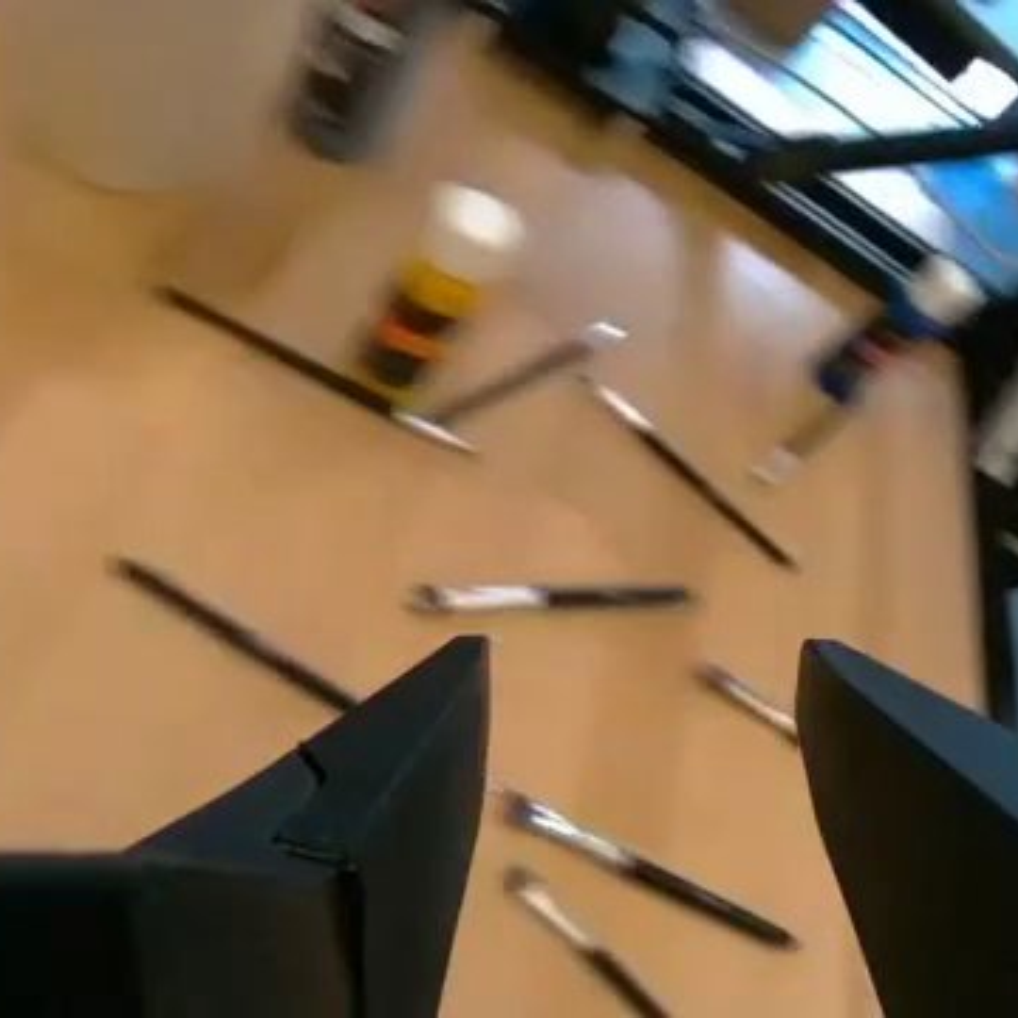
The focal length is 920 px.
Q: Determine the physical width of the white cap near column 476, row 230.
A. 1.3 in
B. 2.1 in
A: A
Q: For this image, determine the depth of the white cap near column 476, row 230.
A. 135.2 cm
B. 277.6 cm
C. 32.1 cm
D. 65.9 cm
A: C
